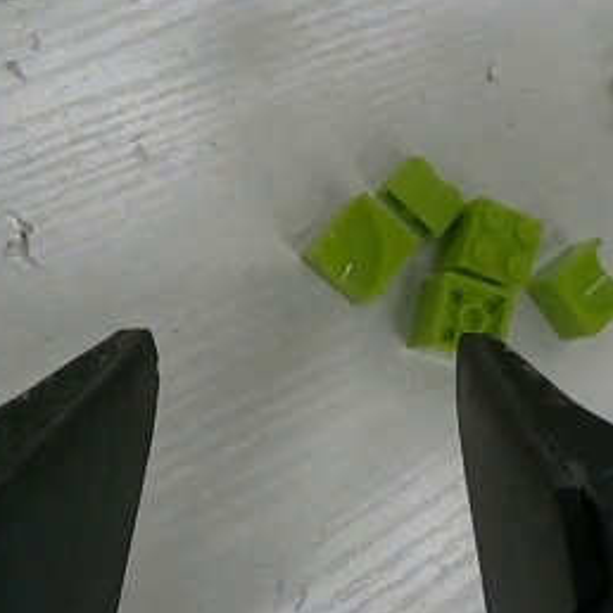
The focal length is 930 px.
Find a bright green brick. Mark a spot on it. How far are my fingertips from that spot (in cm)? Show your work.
Where the fingertips would meet: pixel (318, 352), depth ≈ 14.9 cm
Bright green brick: pixel (573, 291), depth ≈ 20.2 cm
Ahead = object depth − fingertip depth = 20.2 − 14.9 = 5.3 cm
Right of the fingertips ≈ 5.3 cm
Down from the fingertips ≈ -0.8 cm
Total distance = √(ahead² + right² + down²) = √(5.3² + 5.3² + (-0.8)²) = 7.5 cm
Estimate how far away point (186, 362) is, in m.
0.18
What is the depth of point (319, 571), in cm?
18.6
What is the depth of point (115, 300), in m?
0.18
